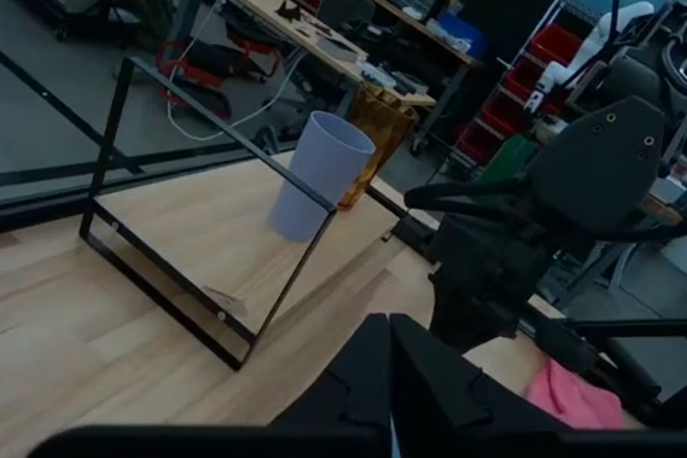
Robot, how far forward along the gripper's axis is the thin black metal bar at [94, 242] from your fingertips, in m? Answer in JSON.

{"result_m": 0.31}

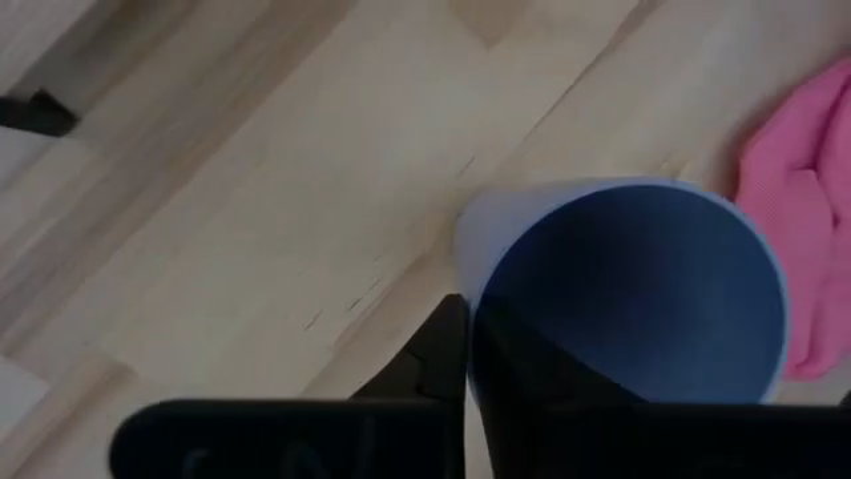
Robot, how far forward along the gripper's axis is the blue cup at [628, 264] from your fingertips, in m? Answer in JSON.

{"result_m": 0.04}

